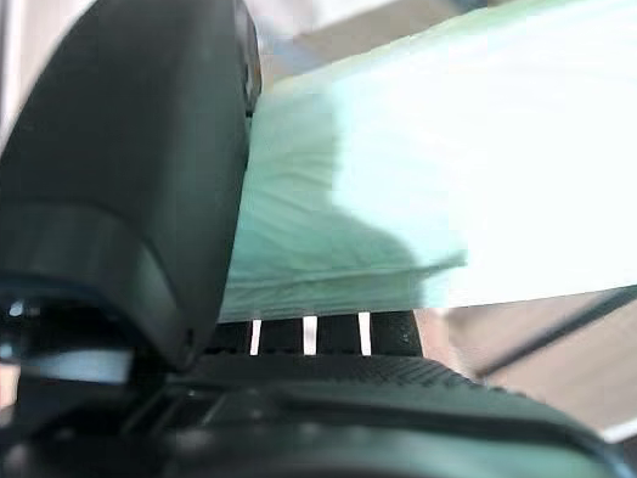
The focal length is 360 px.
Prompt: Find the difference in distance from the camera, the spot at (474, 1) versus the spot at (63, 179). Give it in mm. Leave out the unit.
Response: 138

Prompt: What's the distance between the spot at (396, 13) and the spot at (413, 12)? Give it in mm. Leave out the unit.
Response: 9

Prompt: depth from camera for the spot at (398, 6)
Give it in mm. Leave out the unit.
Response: 195

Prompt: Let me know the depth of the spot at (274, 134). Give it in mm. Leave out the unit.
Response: 93

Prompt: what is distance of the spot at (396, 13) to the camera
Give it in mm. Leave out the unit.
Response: 197

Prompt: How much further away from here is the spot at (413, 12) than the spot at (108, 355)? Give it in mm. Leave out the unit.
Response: 142

